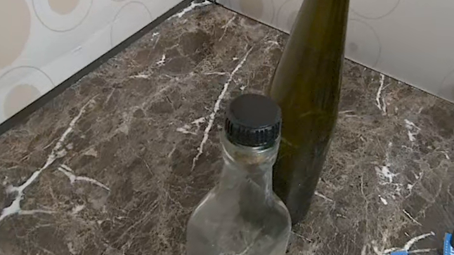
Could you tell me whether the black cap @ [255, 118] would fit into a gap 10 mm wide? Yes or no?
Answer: no
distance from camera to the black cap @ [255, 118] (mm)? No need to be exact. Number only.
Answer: 204
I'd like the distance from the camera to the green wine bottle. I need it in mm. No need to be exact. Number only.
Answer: 368
